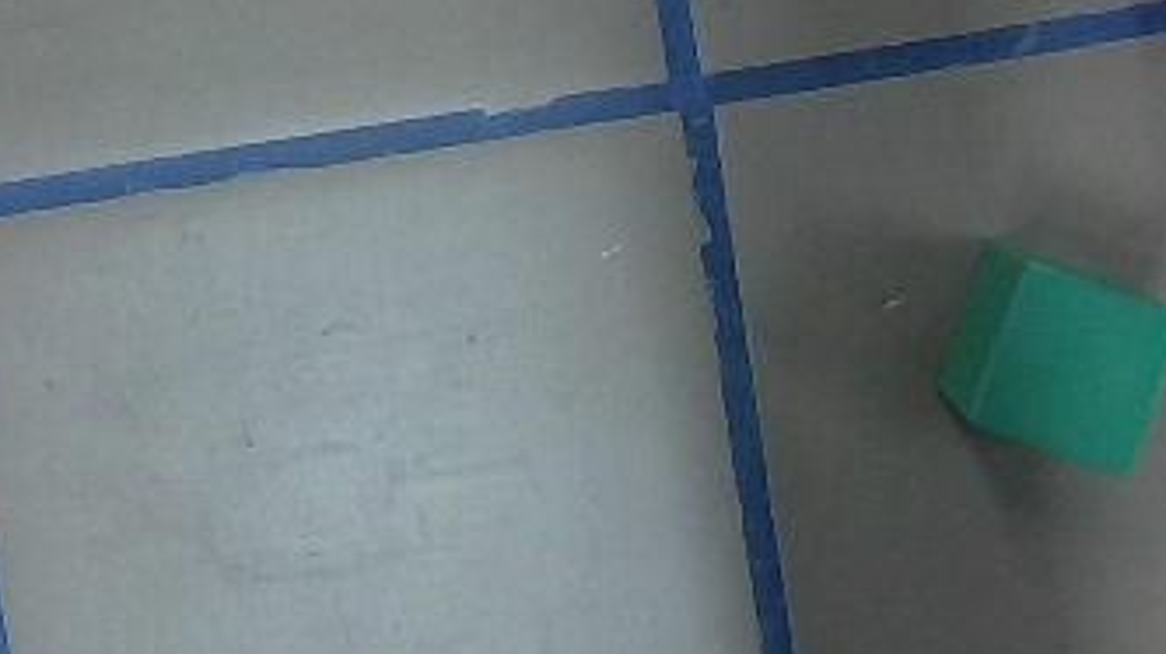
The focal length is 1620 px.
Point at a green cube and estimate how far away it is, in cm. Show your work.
Pixel: (1062, 358)
Edges: (1030, 442), (1091, 278)
Apparent size = √((1091 − 1030)² + (442 − 278)²) = 175 px
Actual size ≈ 4.8 cm
Depth = focal length × actual size / apparent size = 1620 × 4.8 / 175 = 44.4 cm
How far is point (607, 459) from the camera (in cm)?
49.9
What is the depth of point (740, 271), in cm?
49.5
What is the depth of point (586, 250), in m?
0.494
